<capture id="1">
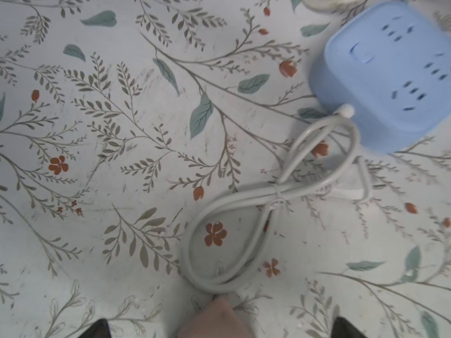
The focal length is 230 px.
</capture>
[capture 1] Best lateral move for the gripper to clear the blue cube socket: left.
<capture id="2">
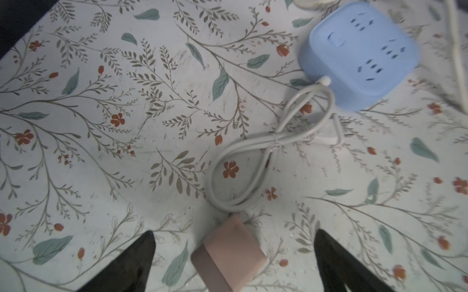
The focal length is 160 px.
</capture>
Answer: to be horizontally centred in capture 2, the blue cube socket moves left.
